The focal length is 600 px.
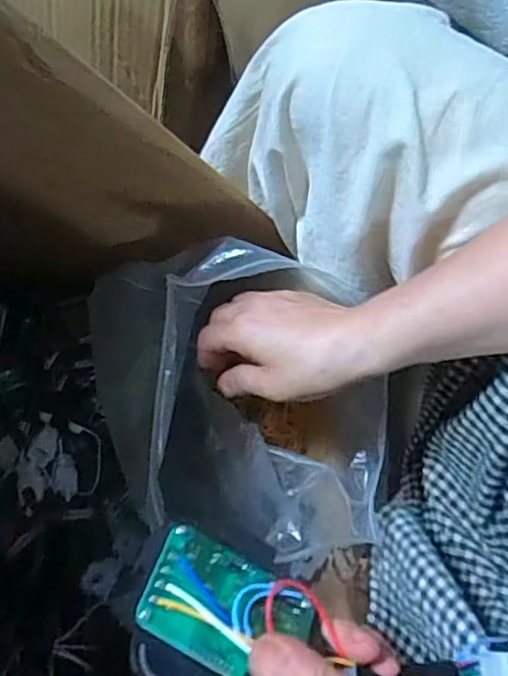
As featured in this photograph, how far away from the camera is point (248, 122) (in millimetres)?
491

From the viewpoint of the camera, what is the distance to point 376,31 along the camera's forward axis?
13.87 inches

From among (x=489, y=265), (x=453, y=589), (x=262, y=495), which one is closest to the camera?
(x=489, y=265)

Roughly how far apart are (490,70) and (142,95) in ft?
0.959

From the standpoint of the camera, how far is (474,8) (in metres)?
0.934

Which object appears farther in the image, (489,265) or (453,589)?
(453,589)

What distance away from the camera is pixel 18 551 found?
508mm

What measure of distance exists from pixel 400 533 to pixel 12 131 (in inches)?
15.12

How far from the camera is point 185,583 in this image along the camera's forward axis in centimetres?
29.7

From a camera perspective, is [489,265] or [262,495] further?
[262,495]

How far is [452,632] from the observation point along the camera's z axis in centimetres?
39.4

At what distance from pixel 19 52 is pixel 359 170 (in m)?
0.212

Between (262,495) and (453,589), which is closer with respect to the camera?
(453,589)

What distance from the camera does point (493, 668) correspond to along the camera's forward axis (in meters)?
0.336

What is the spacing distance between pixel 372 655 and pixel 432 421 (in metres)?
0.208

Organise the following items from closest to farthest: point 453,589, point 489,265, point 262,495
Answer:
point 489,265 < point 453,589 < point 262,495

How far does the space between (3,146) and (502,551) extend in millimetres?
436

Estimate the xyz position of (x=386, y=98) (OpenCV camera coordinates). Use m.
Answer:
(0.077, -0.142, 0.343)

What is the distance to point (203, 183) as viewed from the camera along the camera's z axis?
0.431m

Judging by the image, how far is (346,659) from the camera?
0.306 meters

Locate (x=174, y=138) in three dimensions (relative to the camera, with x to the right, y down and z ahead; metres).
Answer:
(-0.054, -0.136, 0.388)

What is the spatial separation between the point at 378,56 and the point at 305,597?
29.5 centimetres

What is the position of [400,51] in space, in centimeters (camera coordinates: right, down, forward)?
(8.7, -17.3, 34.7)
